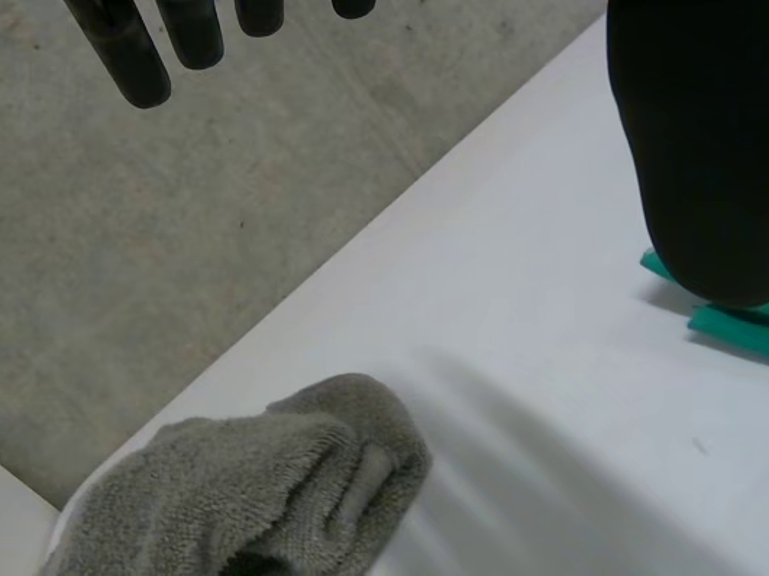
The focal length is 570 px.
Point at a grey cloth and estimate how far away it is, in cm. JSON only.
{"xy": [267, 489], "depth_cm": 24.2}
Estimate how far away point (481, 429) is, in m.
0.285
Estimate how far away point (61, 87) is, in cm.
58.3
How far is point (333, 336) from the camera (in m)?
0.498
